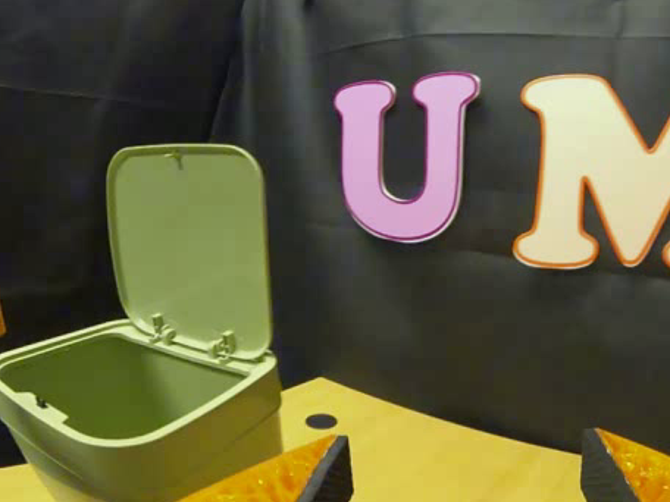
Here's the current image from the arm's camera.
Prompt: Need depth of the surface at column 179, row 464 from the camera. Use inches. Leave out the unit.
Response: 9.5

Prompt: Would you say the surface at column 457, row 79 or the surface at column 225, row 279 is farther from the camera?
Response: surface at column 457, row 79

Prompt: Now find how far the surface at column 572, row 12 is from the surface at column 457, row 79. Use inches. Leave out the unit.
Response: 8.1

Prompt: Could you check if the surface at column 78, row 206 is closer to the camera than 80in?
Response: Yes.

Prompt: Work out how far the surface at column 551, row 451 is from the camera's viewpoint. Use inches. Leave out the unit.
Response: 22.9

